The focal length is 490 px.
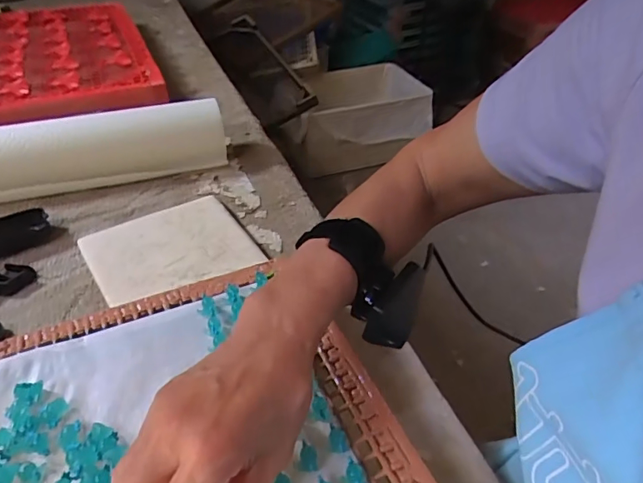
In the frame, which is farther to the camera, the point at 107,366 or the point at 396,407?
the point at 396,407

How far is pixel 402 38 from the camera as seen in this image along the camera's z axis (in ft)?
6.960

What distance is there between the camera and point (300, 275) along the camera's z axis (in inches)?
12.74

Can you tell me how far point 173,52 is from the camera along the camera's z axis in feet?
3.532

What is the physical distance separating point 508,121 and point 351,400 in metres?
0.218

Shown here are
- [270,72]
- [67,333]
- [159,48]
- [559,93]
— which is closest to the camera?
[559,93]

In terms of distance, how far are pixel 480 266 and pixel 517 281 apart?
0.124 metres

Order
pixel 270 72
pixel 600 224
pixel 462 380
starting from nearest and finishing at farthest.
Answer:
1. pixel 600 224
2. pixel 462 380
3. pixel 270 72

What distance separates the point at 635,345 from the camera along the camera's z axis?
0.209 meters

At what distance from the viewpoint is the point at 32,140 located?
598 millimetres

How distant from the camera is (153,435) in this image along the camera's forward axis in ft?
0.808

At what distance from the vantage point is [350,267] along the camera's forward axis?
330 mm

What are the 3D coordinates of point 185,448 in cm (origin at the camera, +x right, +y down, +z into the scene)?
(-6.6, 10.0, 23.5)

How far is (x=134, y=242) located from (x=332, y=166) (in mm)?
1417

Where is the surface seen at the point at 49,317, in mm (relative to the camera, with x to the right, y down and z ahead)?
(-269, 75, 481)

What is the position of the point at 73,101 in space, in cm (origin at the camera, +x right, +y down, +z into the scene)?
(-39.4, -22.3, 77.2)

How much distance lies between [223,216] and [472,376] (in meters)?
0.979

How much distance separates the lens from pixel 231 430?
24.0 centimetres

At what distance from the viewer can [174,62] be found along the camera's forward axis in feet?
3.425

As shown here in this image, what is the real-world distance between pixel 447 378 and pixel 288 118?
107.7cm

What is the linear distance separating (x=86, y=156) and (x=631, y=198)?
0.614m

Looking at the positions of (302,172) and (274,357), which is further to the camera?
(302,172)

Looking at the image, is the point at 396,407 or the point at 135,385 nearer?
the point at 135,385
